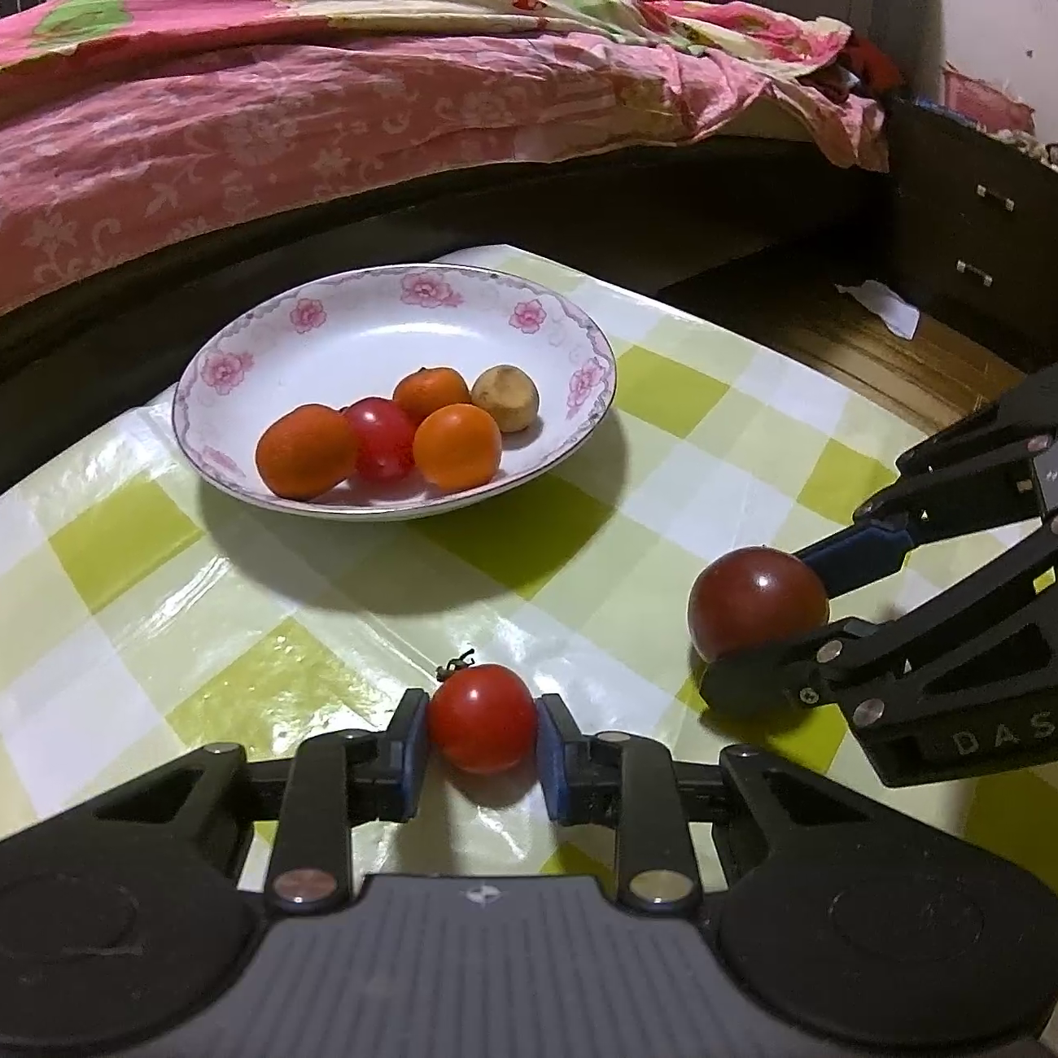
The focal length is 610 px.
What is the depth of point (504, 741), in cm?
14.4
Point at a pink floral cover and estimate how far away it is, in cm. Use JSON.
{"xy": [152, 163], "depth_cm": 21.8}
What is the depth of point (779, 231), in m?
0.727
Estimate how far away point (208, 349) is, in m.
0.247
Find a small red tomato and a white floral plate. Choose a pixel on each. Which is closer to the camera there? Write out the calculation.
Small red tomato: pixel (482, 717), depth: about 14.4 cm
White floral plate: pixel (282, 343), depth: about 27.7 cm
Comparison: 14.4 < 27.7
Closer to the camera: small red tomato
